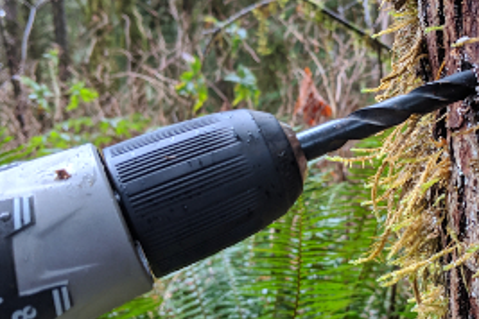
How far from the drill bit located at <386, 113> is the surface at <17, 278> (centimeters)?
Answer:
Looks like 15.6 cm.
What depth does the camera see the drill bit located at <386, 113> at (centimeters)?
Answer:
It's about 28.9 cm away.
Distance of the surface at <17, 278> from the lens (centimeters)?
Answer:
Estimated at 27.6 cm.
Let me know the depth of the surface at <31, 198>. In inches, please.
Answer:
That's 11.1 in.
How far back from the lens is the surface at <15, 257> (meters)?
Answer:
Close to 0.275 m.
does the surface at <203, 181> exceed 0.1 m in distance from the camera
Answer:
yep
